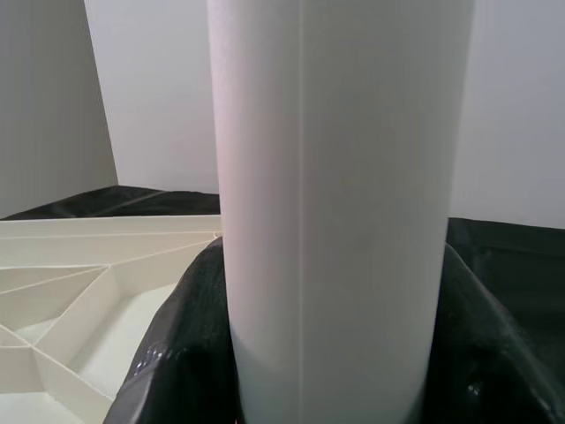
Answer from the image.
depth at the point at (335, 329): 2.1 in
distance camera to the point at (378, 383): 2.2 in
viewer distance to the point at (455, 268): 2.6 in
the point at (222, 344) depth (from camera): 2.2 in
